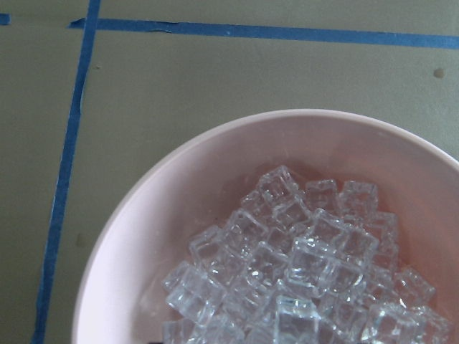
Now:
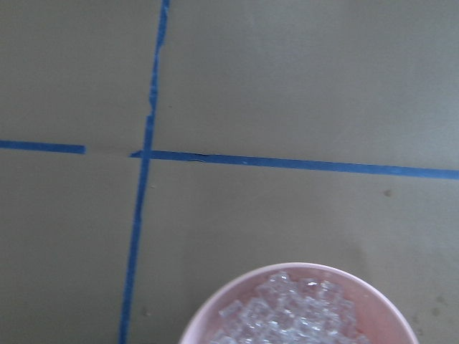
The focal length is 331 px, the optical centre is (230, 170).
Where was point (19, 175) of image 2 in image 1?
out of view
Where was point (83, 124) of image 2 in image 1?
out of view
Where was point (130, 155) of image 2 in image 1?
[70, 24]
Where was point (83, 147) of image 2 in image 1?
[7, 16]
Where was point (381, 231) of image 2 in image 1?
[429, 126]
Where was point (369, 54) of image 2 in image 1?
out of view
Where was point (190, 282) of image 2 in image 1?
hidden
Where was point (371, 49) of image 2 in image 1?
out of view
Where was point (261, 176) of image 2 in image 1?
[252, 51]
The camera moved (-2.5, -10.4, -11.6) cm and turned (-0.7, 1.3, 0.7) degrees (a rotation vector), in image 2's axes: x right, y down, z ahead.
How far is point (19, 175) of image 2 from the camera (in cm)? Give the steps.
In image 1: out of view, so can't triangulate
Estimated depth: about 38.7 cm
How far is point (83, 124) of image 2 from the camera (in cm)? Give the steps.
In image 1: out of view, so can't triangulate
Estimated depth: about 39.1 cm
